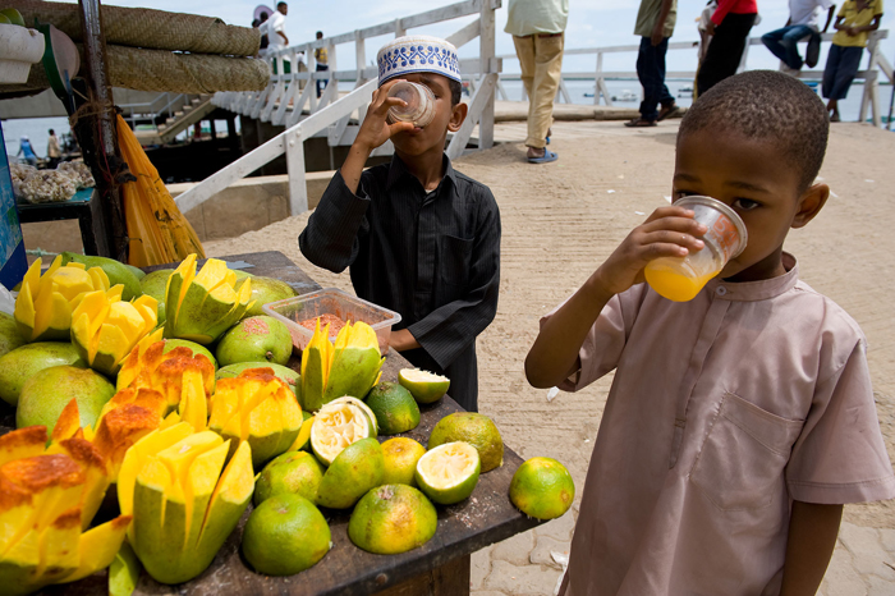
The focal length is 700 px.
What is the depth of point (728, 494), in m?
0.643
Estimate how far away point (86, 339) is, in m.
0.630
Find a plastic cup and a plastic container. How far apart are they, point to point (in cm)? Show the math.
Plastic cup: pixel (703, 260), depth ≈ 55.3 cm
Plastic container: pixel (335, 308), depth ≈ 89.5 cm
Gap across the image ≈ 34.9 cm
Depth gap = 89.5 - 55.3 = 34.2 cm
Distance = sqrt(gap across the image^2 + depth gap^2) = sqrt(34.9^2 + 34.2^2) = 48.9 cm
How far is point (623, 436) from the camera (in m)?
0.730
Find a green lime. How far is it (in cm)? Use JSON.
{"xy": [393, 519], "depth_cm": 51.3}
